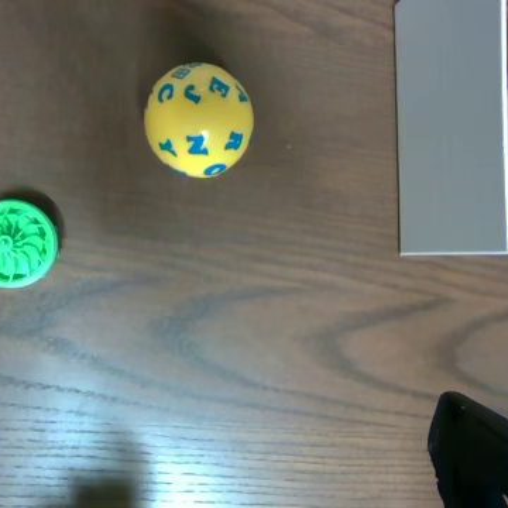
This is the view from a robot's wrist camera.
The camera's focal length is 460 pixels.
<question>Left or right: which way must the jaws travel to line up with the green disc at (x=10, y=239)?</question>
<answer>Pretty sure it's left.</answer>
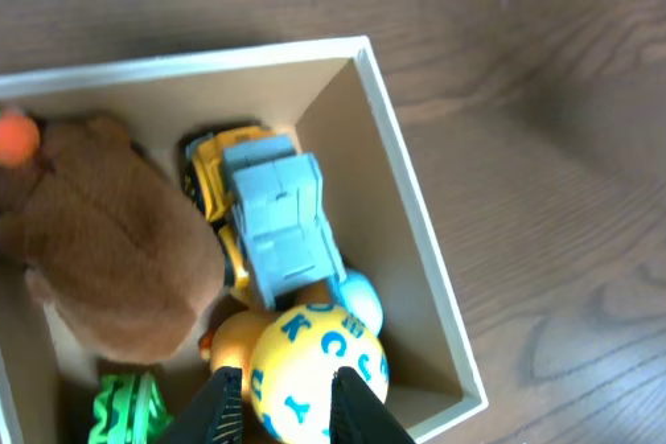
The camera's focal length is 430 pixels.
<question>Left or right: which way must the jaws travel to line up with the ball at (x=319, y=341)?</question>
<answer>Pretty sure it's right.</answer>
